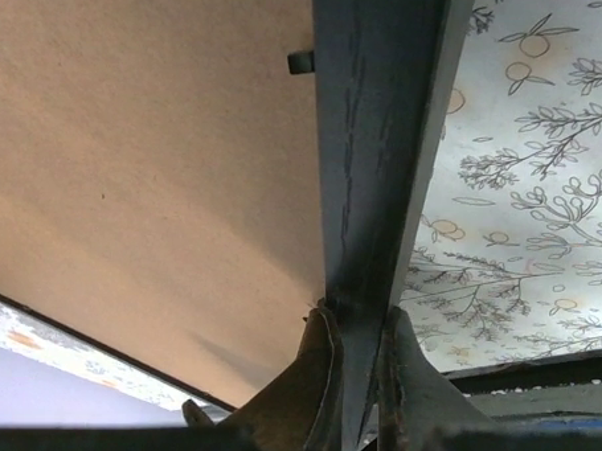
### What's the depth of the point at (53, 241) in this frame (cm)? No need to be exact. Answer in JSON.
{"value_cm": 34}

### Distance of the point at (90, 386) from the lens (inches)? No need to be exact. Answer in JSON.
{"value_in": 35}

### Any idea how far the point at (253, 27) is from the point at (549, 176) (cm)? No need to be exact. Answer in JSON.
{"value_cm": 10}

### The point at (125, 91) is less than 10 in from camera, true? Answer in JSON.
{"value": true}

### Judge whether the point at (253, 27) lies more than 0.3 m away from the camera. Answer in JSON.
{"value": false}

